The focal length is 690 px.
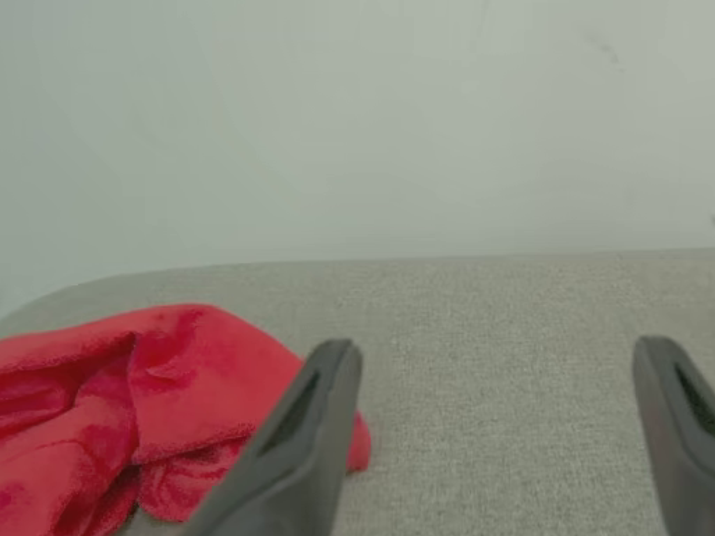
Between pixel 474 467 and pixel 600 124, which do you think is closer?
pixel 474 467

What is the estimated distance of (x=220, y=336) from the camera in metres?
0.274

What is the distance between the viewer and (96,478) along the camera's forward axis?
239 millimetres

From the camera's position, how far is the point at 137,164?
696 millimetres

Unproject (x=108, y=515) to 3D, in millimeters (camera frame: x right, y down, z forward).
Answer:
(-82, 83, 248)

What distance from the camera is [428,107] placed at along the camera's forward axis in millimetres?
637

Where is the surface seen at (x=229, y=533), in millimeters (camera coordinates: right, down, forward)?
(-13, 28, 76)

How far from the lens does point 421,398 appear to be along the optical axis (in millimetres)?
295

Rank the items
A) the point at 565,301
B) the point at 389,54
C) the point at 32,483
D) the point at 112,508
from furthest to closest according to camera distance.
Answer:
the point at 389,54, the point at 565,301, the point at 112,508, the point at 32,483

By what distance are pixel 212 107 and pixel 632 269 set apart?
0.426m

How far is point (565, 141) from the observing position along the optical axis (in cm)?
63.7

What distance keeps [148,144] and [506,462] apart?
533 millimetres

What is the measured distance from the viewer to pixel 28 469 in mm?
227

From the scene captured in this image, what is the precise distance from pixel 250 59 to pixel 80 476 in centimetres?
47.5

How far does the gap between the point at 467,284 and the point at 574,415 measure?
0.440ft

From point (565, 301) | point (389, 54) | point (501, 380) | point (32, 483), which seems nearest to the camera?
point (32, 483)

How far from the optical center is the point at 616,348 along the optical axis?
30.6 centimetres

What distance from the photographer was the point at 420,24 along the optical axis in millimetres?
601

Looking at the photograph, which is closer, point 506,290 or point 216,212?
point 506,290

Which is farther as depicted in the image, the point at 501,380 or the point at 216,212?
the point at 216,212

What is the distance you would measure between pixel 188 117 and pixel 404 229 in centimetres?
22.6

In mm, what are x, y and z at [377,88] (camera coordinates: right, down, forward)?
(18, -164, 633)

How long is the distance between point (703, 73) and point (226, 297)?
46.9 cm
